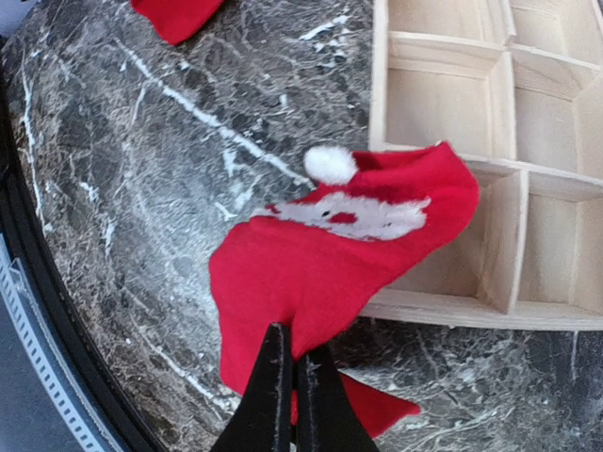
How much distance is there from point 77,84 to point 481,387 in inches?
17.36

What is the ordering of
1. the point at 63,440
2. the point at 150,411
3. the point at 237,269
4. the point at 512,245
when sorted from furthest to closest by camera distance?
1. the point at 63,440
2. the point at 150,411
3. the point at 512,245
4. the point at 237,269

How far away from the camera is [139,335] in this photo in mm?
231

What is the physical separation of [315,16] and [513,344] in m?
0.273

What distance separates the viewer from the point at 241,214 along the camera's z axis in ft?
0.703

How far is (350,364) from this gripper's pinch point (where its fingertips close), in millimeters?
136

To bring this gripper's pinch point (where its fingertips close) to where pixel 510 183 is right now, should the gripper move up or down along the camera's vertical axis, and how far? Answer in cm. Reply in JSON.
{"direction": "up", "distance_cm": 5.3}

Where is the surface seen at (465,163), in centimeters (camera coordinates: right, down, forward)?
(8.3, -3.0, 13.7)

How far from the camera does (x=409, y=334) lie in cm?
18.8

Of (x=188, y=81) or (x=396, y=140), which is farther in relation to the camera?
(x=188, y=81)

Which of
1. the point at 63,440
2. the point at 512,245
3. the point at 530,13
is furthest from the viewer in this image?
the point at 63,440

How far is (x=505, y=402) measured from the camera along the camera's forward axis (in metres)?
0.170

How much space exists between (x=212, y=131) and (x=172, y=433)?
24.9 centimetres

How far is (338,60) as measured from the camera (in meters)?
0.203

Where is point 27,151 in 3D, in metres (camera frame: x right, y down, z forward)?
(-0.300, -0.086, 0.275)

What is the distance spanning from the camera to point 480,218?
0.587ft

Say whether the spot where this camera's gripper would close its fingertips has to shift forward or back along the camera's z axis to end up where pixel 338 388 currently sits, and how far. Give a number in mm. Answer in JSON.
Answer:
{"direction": "back", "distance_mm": 28}

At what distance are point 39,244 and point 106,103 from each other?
0.162 meters

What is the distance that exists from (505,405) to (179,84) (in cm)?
34.5

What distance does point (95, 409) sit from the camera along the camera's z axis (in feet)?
0.796

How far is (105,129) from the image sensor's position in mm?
245

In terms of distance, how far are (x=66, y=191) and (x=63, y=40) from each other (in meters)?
0.196

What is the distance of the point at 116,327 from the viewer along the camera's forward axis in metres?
0.237

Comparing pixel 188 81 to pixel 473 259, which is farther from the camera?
pixel 188 81

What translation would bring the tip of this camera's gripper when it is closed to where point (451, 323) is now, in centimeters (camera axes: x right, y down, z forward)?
(7.4, 1.5, 5.4)

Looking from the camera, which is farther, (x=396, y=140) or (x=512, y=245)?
(x=396, y=140)

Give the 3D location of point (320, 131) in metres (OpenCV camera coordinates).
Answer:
(0.019, -0.062, 0.204)
